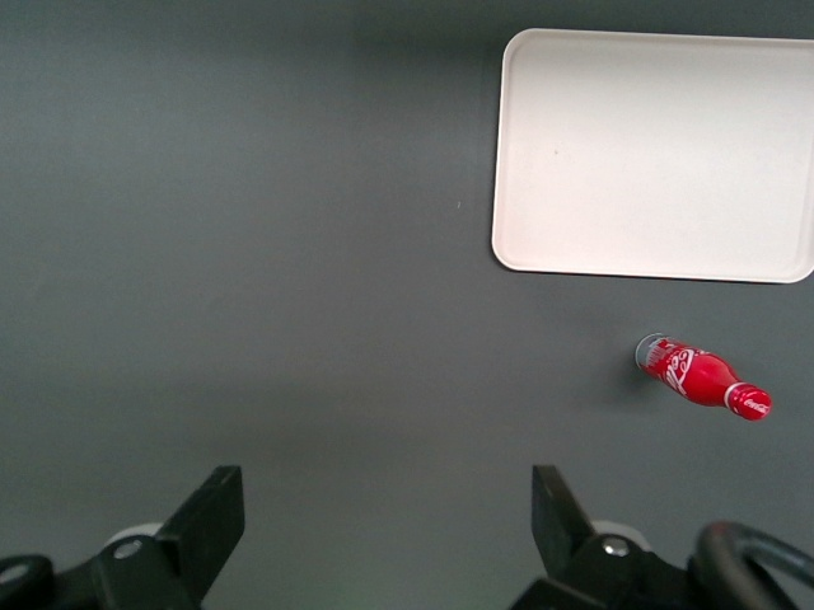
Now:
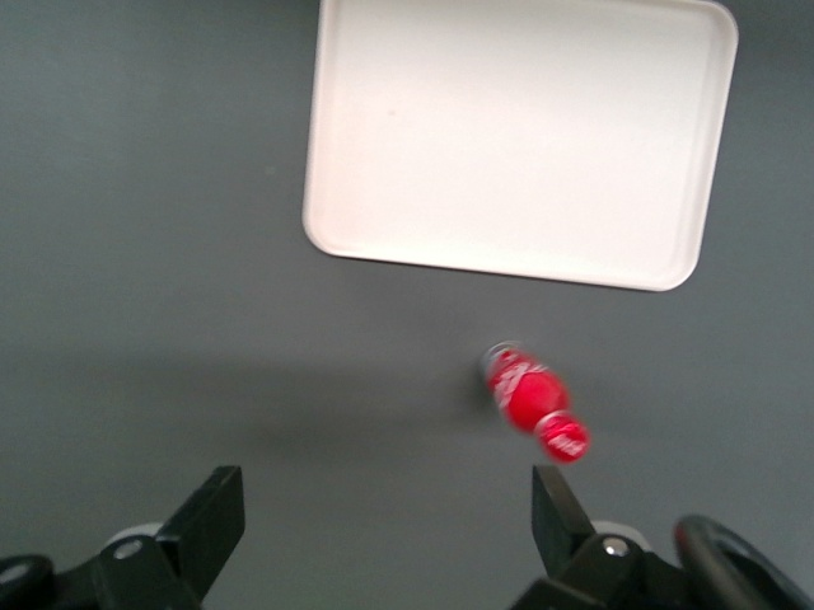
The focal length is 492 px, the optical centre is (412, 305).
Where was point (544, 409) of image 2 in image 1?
[725, 382]
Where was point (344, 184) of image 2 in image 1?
[519, 213]
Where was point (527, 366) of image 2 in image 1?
[693, 350]
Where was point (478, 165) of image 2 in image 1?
[628, 190]
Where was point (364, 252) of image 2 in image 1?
[537, 266]
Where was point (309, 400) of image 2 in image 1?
[495, 390]
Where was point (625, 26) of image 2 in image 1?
[747, 66]
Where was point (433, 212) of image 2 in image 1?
[592, 231]
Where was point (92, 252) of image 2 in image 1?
[321, 279]
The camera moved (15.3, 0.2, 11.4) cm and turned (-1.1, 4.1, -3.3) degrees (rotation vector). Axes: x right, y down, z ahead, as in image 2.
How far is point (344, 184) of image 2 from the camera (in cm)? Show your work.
In image 1: (519, 213)
Lens distortion: small
With the camera's turn undone = (519, 213) rotated by (1.1, -4.1, 3.3) degrees = (488, 210)
Parallax in x = 488 - 344 = 144 px
Pixels from centre = 488 - 412 = 76 px
Depth = (focal length * move right - pixels from centre * move ahead) / parallax = (492 * 15.3 - 76 * 11.4) / 144 = (7527.6 - 866.4) / 144 = 6661.2 / 144 = 46.3 cm
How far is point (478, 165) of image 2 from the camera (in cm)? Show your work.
In image 1: (628, 190)
Lens distortion: small
With the camera's turn undone = (628, 190) rotated by (1.1, -4.1, 3.3) degrees = (594, 195)
Parallax in x = 594 - 478 = 116 px
Pixels from centre = 594 - 412 = 182 px
Depth = (focal length * move right - pixels from centre * move ahead) / parallax = (492 * 15.3 - 182 * 11.4) / 116 = (7527.6 - 2074.8) / 116 = 5452.8 / 116 = 47.0 cm
